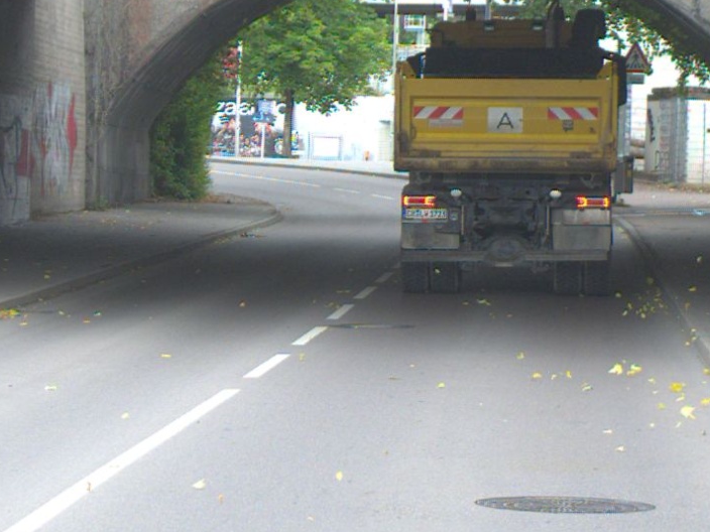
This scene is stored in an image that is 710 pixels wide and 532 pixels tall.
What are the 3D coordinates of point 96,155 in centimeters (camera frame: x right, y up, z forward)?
(-496, 210, 6620)

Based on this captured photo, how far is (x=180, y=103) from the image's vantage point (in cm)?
7577

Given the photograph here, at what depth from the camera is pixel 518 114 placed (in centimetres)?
3914

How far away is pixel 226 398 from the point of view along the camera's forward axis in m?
23.7

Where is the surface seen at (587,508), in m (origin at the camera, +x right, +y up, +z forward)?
(1.12, -1.16, 16.75)

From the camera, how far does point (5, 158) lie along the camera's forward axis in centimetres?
5544

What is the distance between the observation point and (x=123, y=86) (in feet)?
229

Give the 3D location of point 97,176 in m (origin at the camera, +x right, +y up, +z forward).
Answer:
(-4.98, 1.70, 66.61)

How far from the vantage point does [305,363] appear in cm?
2802

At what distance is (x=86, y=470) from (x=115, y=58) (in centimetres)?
5157

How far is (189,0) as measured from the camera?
70019 mm

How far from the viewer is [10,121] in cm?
5543

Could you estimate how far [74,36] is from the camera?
63702 millimetres
